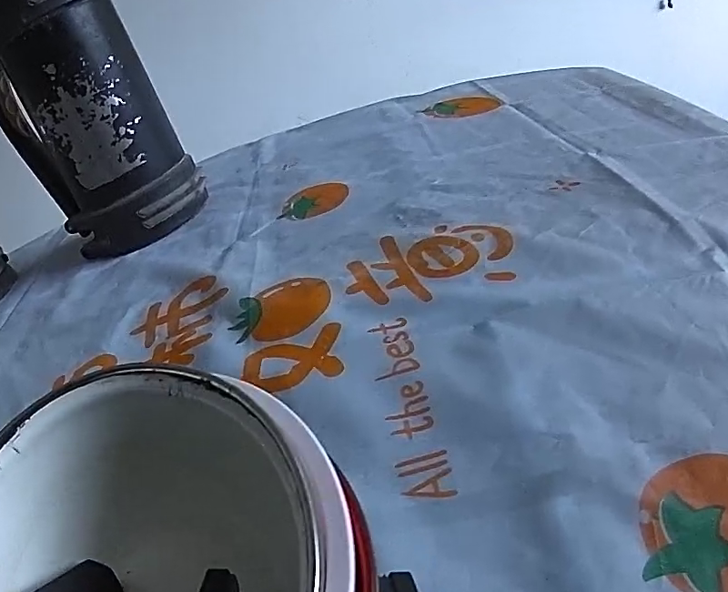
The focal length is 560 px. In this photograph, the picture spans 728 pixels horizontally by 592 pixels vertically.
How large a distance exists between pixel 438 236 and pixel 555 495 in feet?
0.618

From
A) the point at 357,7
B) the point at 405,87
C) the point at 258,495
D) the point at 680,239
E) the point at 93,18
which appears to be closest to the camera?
the point at 258,495

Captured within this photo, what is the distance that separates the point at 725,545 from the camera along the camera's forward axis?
129 millimetres

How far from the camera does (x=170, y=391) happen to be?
0.122 m

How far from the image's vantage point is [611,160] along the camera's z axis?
0.366m

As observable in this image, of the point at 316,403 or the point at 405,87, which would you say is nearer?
the point at 316,403

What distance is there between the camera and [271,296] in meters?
0.312

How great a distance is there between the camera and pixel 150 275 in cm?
39.5

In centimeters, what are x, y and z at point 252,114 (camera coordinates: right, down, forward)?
(-33.0, -58.8, 168.9)

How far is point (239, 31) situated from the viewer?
1549 millimetres

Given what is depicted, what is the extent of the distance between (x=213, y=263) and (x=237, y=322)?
9.1cm

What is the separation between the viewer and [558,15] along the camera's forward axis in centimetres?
156.1

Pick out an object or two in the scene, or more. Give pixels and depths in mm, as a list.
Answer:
- worn black thermos flask (80,90): 393 mm

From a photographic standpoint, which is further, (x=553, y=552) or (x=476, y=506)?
(x=476, y=506)

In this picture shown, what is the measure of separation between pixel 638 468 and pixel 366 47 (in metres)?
1.672

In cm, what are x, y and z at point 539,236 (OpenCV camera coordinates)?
(9.5, -3.6, 29.5)

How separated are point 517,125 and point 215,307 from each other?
312 mm

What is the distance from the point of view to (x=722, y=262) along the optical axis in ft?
0.796
